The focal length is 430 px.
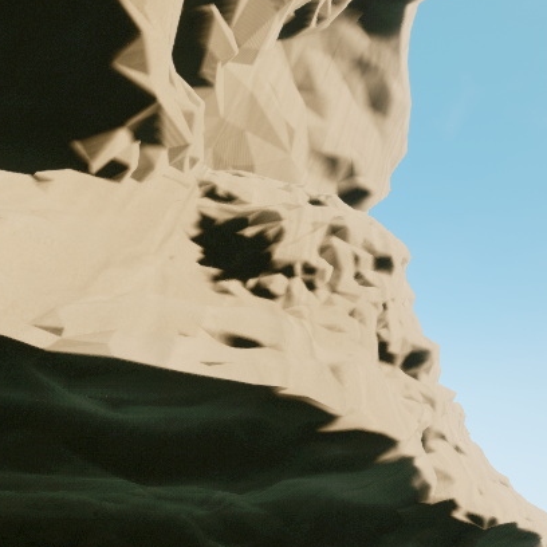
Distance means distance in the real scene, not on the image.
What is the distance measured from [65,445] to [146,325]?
1.66 metres

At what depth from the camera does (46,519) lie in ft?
40.6

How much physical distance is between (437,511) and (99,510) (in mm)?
8649

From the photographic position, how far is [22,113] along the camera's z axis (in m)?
8.29

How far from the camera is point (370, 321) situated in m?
10.5

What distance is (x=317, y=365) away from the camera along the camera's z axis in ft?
21.3

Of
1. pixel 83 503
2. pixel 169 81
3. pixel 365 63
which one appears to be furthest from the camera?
pixel 365 63

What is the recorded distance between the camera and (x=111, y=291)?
5.95m

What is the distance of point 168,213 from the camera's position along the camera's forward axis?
10.4 meters

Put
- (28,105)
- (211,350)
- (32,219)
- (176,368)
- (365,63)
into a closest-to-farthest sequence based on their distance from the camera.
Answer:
(176,368) < (211,350) < (32,219) < (28,105) < (365,63)

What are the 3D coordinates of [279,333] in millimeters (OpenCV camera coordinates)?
(67, 922, 7181)

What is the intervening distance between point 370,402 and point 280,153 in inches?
581

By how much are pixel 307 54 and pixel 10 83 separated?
16.1 metres

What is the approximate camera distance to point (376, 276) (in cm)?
1207

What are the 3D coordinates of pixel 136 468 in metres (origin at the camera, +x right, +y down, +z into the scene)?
(-1.73, 2.38, 5.55)

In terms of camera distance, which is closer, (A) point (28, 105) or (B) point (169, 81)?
(A) point (28, 105)

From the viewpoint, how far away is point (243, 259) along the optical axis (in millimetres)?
10405

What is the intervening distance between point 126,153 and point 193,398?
6734 millimetres

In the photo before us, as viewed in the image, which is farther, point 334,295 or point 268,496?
point 334,295

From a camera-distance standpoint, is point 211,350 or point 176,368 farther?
point 211,350

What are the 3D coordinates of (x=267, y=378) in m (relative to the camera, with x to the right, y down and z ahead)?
(-0.09, 1.19, 5.19)

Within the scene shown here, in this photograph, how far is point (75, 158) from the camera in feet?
28.8

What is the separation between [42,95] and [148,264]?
14.5 ft
